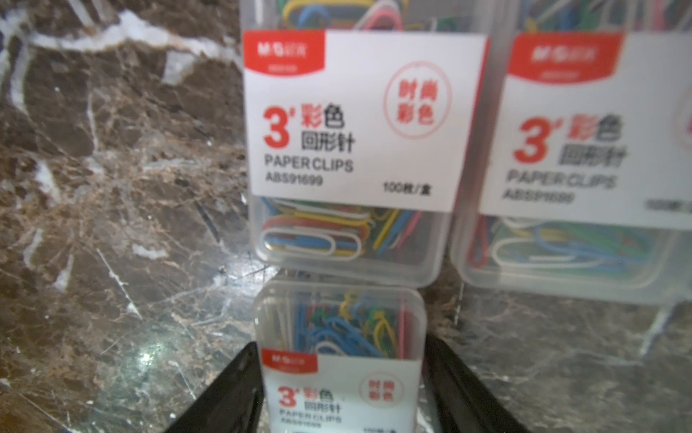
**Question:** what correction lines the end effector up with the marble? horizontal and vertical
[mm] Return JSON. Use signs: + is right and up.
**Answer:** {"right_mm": -93, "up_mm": 19}

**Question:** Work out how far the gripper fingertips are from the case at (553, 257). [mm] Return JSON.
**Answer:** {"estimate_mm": 74}

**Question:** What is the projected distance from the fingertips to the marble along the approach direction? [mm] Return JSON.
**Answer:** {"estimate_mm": 19}

